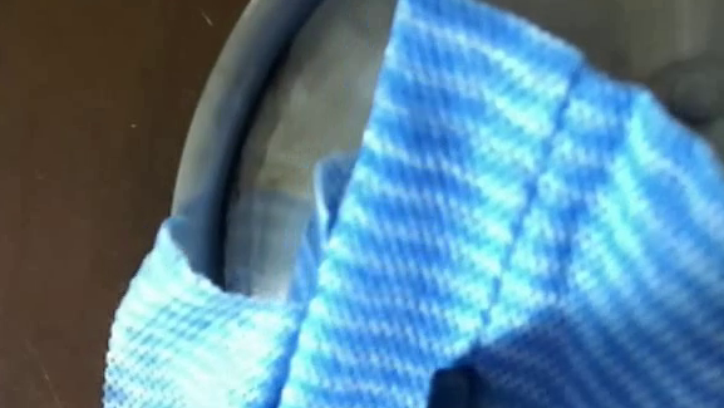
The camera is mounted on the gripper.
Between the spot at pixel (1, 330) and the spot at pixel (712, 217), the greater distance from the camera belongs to the spot at pixel (1, 330).
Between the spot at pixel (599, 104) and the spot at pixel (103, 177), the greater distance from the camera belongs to the spot at pixel (103, 177).
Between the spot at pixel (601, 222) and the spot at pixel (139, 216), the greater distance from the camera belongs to the spot at pixel (139, 216).
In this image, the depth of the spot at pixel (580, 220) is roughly 15.5 cm.
